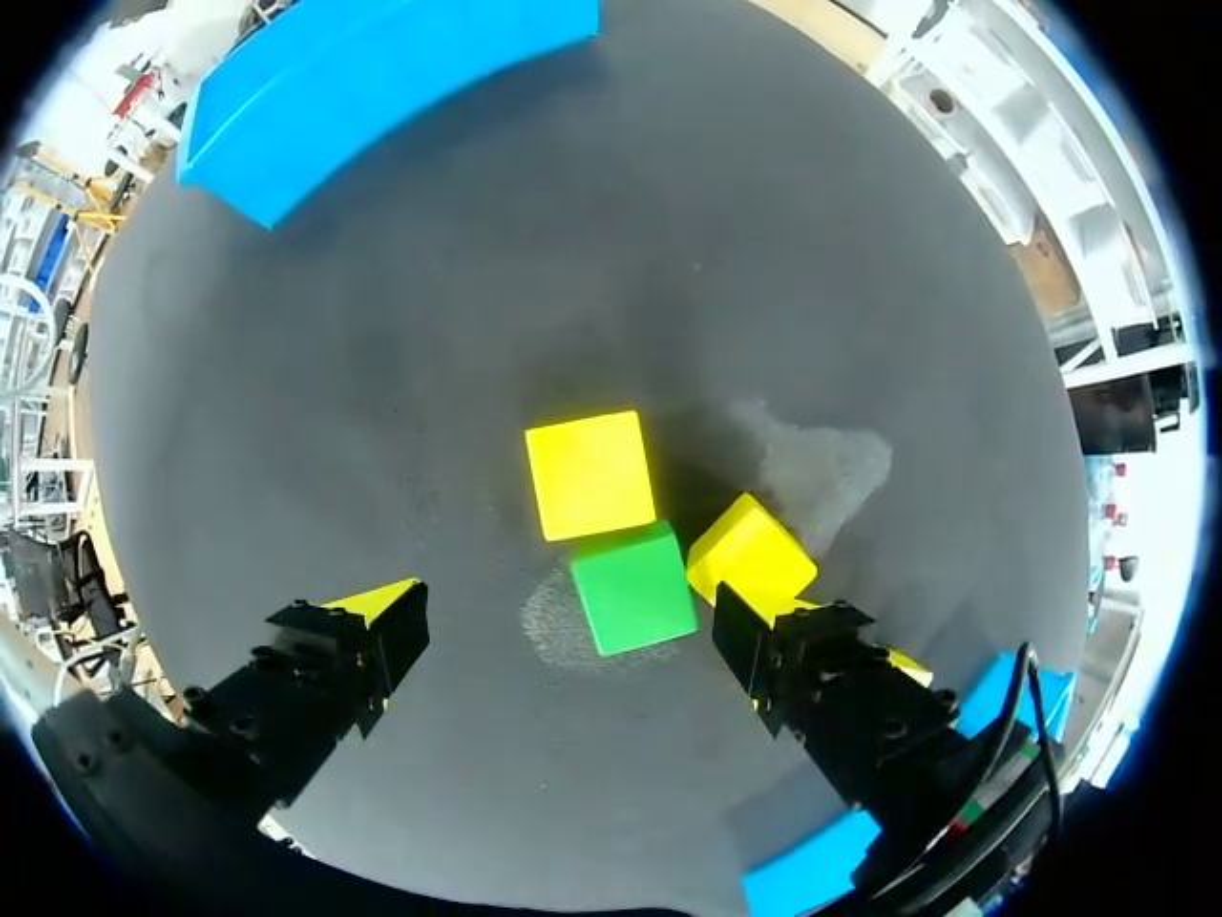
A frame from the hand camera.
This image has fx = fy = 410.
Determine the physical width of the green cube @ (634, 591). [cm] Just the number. 2.8
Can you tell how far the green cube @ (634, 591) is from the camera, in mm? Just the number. 98
